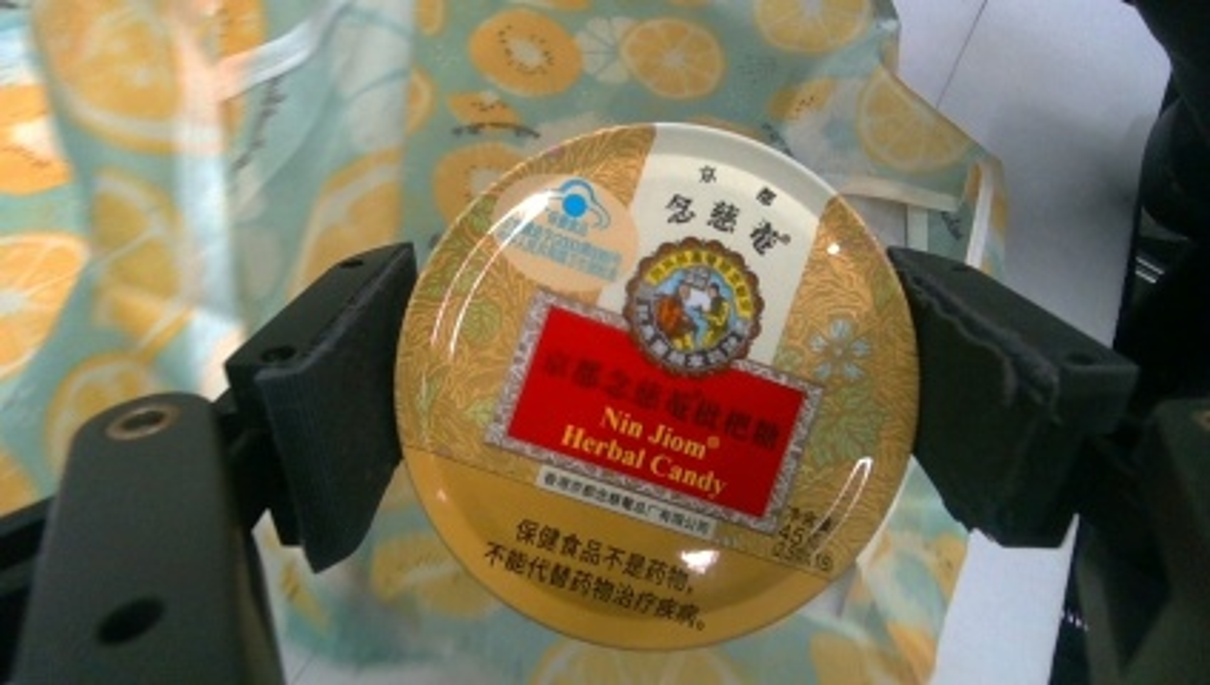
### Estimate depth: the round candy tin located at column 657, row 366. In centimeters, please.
7.6 cm

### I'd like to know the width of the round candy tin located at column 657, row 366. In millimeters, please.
65 mm

